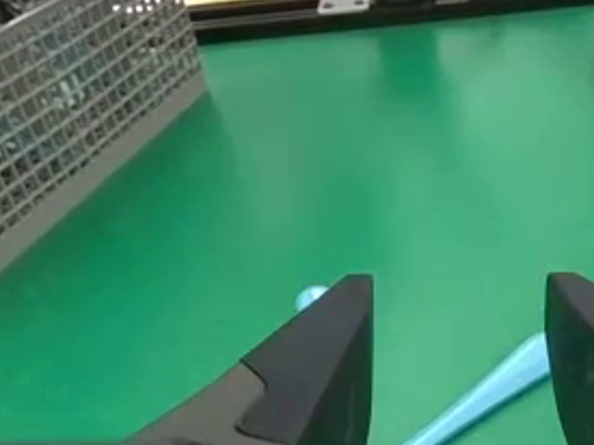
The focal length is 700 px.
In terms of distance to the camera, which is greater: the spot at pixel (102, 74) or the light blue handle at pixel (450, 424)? The spot at pixel (102, 74).
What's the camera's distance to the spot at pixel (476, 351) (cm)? 33.0 cm.
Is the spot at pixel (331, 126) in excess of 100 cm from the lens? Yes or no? No.
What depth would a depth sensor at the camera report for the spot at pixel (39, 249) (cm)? 47.8 cm.
